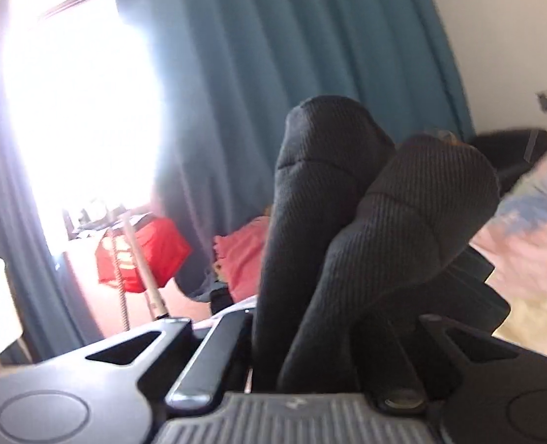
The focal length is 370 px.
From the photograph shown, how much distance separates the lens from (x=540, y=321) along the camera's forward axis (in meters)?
0.397

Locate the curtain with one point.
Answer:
(292, 49)

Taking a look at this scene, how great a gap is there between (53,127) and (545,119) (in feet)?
8.406

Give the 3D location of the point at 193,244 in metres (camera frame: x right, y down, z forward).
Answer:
(-0.386, 0.107, 1.739)

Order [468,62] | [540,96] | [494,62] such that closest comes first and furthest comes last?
1. [540,96]
2. [494,62]
3. [468,62]

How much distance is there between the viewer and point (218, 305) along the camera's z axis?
1.465 m

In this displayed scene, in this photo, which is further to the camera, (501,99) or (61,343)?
(61,343)

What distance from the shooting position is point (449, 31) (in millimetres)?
1679

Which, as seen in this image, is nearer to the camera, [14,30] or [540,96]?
[540,96]

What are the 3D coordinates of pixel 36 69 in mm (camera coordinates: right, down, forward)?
(-1485, -914, 1771)

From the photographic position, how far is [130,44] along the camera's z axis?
163.3 centimetres

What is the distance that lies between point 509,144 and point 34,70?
265.9cm

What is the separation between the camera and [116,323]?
1.878m

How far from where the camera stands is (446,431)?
0.151 feet

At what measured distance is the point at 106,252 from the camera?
142.0cm

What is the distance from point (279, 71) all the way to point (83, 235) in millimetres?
1367

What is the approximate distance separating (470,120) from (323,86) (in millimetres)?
873

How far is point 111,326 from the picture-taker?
1.881 m
